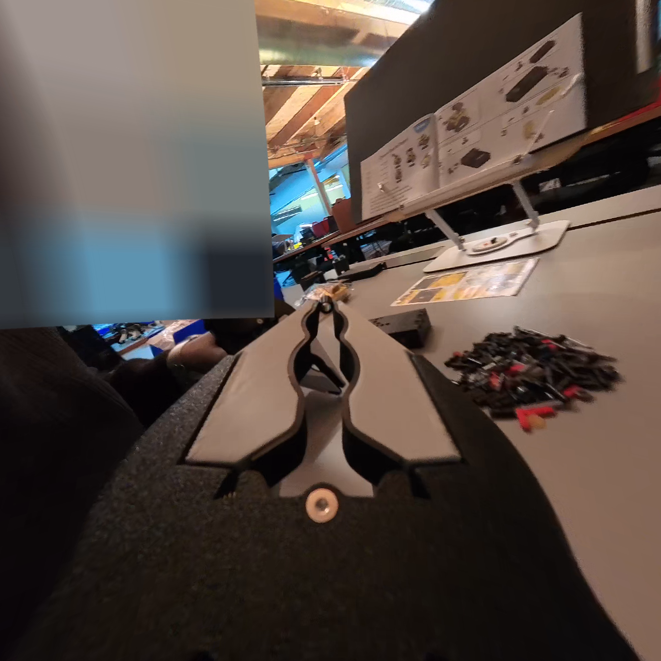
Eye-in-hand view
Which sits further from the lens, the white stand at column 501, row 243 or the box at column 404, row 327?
Of the two, the box at column 404, row 327 and the white stand at column 501, row 243, the farther is the white stand.
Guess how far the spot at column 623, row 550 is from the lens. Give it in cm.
The estimated depth of the spot at column 623, row 550 from the camera is 11.4 centimetres.
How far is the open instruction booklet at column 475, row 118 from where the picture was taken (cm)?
In camera coordinates, the open instruction booklet at column 475, row 118 has a depth of 41.7 centimetres.
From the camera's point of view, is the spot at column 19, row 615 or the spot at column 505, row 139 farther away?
Checking the spot at column 505, row 139 against the spot at column 19, row 615, the farther from the camera turns out to be the spot at column 505, row 139.
